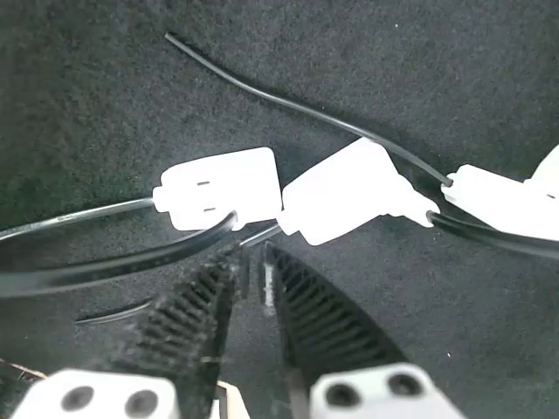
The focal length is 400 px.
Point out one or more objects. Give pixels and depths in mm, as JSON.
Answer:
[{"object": "white socket", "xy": [218, 188], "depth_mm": 170}, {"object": "white plug", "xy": [349, 201], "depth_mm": 167}]

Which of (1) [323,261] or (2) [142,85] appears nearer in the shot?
(2) [142,85]

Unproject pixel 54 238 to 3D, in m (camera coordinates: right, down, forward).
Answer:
(-0.110, 0.017, 0.199)

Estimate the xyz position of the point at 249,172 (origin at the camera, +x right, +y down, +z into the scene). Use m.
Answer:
(-0.011, -0.014, 0.170)

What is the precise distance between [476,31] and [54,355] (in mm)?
269

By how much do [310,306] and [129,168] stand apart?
119 millimetres

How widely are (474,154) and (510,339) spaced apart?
115mm

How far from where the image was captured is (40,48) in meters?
0.165

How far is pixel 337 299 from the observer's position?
107 mm

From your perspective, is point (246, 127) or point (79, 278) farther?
point (246, 127)

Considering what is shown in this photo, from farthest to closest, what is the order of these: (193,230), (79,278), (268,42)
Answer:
(193,230) > (268,42) > (79,278)

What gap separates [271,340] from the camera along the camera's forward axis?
0.224 metres

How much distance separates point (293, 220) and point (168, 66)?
0.085 m

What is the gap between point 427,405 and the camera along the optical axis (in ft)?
0.234

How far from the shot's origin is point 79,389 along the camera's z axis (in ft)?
0.246

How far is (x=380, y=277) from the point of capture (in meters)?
0.208

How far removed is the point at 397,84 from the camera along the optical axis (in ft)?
0.555

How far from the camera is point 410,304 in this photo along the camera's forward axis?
0.214 metres
